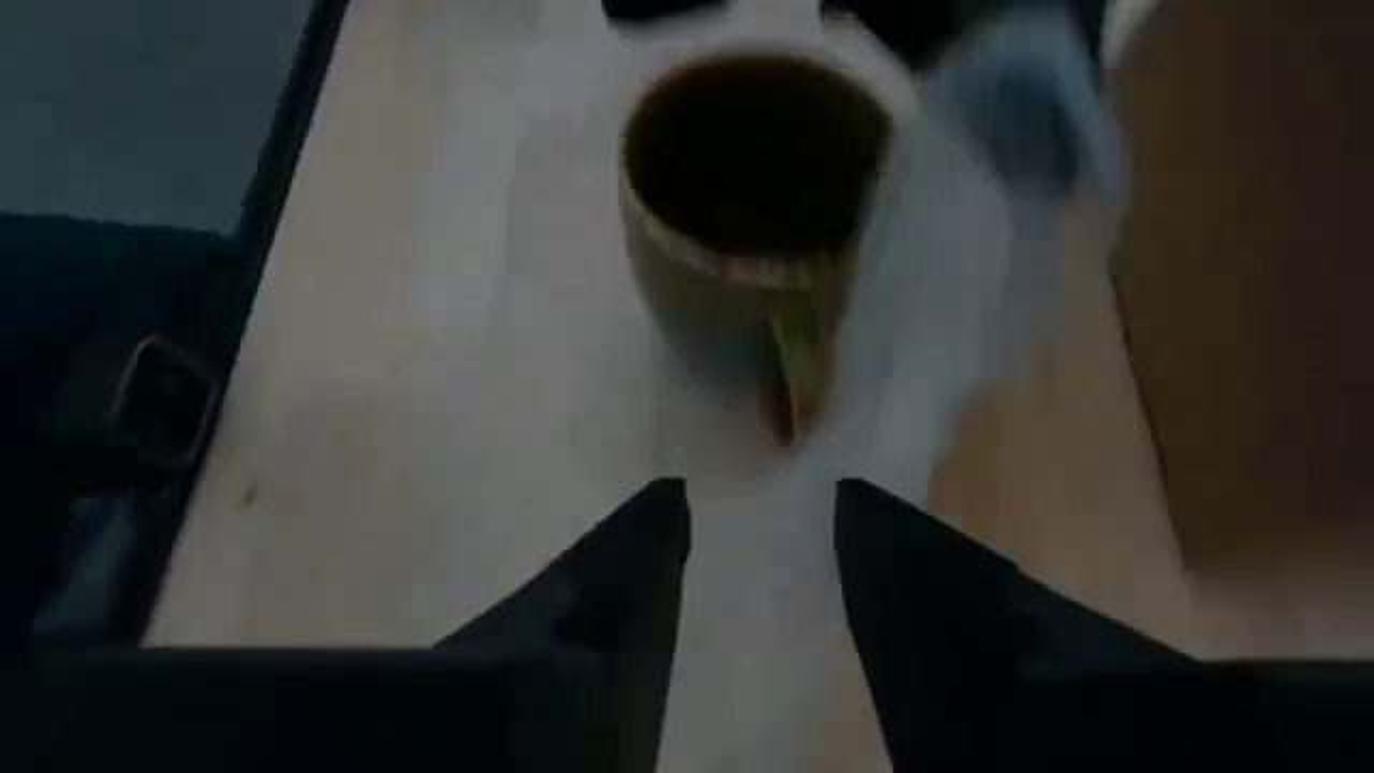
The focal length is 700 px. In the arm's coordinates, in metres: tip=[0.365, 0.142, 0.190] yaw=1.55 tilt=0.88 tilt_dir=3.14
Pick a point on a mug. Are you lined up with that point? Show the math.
Mug: at (756, 136)
Where the gripper would land, going straight down: (722, 676)
Offset right in the image ~ 0.013 m
Offset up in the image ~ 0.178 m
Image right, in the arm's axes = (cos(yaw), sin(yaw)) = (cos(1.55), sin(1.55)) = (0.021, 1.000)
Image up, in the arm's axes = (-sin(yaw), cos(yaw)) = (-1.000, 0.021)
Move = offset right * image right + offset up * image up = 0.013 * (0.021, 1.000) + 0.178 * (-1.000, 0.021) = (-0.178, 0.017) m
Goal = tip + move = (0.365, 0.142) + (-0.178, 0.017) = (0.187, 0.159) m
Length of the move = sqrt((-0.178)**2 + 0.017**2) = 0.179 m
Lined up (within 0.02 m)? 0.179 >= 0.02, so no
